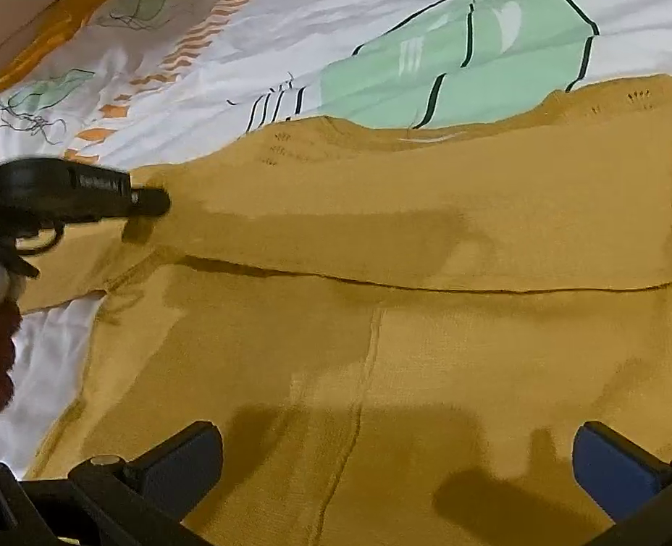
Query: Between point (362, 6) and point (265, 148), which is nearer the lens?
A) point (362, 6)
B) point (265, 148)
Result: B
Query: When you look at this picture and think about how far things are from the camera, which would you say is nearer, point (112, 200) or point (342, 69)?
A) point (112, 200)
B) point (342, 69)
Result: A
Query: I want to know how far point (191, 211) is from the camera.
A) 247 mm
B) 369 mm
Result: B
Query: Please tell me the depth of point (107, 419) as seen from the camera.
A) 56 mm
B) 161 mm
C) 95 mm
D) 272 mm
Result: D
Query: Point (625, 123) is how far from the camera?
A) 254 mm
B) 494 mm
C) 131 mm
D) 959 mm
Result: A
